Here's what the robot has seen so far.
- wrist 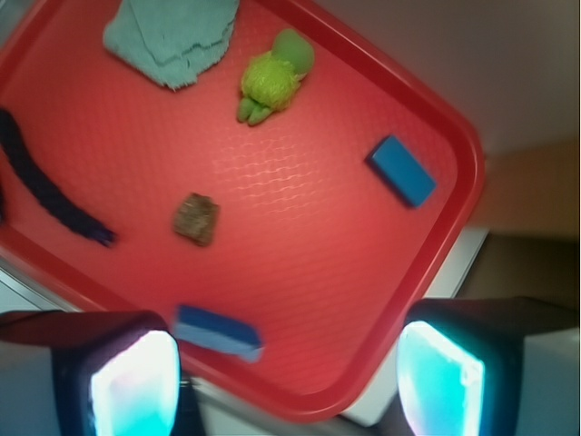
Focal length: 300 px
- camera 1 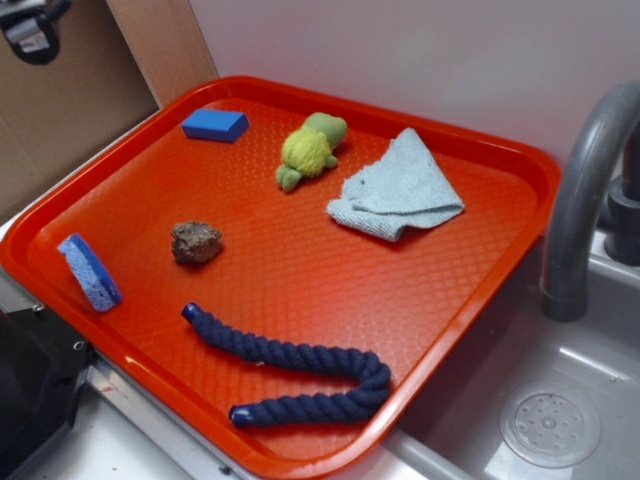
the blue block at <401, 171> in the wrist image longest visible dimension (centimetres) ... 6.7
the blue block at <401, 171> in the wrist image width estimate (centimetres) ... 3.4
